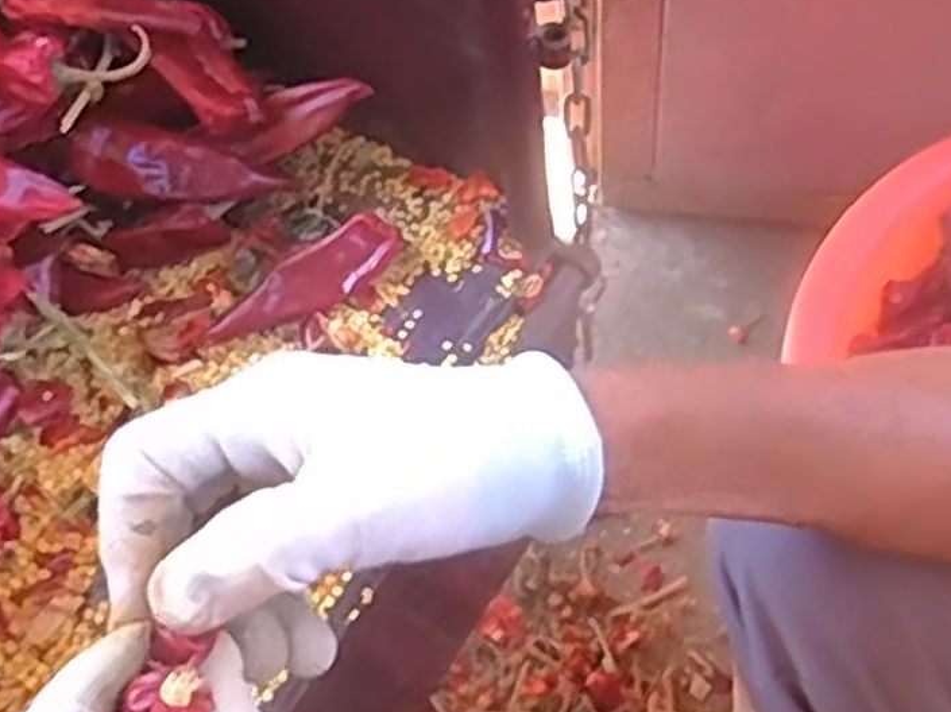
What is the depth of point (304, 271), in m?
0.423
